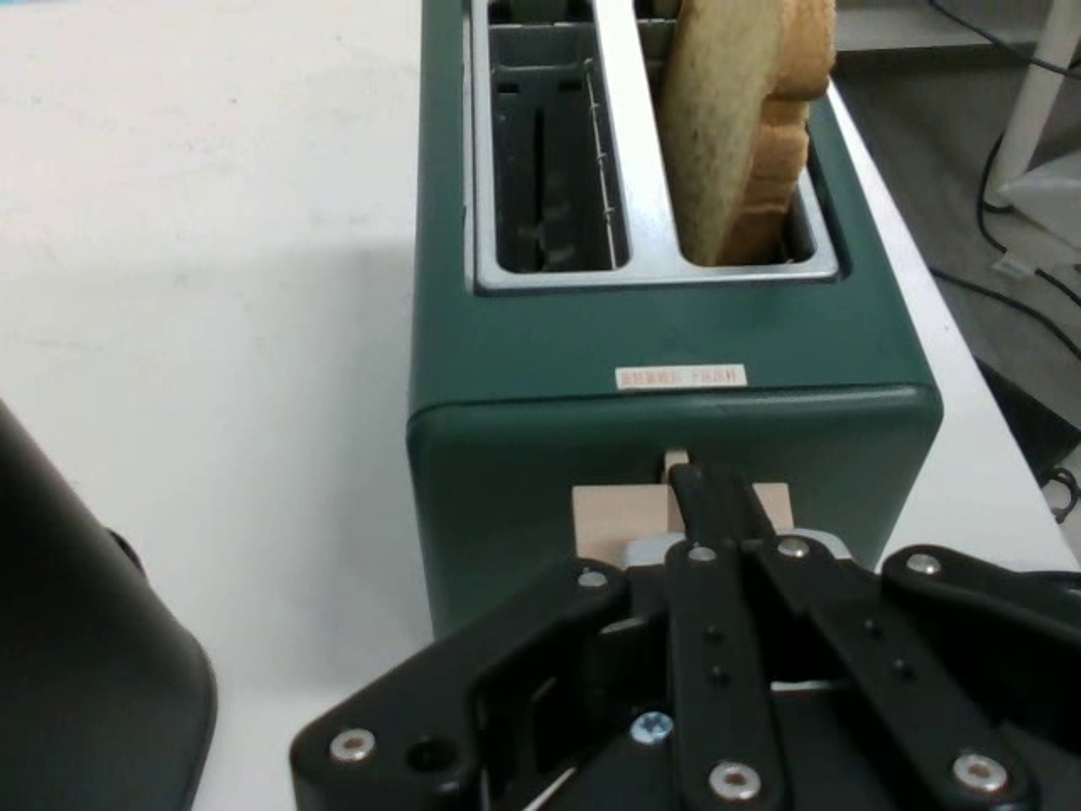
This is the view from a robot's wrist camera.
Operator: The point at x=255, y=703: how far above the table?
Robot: 0.0 centimetres
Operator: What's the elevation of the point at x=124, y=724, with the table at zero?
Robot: 6.2 centimetres
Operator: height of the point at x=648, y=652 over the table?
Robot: 21.2 centimetres
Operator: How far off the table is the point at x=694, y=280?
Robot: 16.3 centimetres
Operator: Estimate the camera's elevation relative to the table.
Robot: 34.8 centimetres
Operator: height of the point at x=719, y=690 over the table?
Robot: 24.2 centimetres
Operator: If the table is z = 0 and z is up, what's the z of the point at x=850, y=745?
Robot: 23.8 centimetres
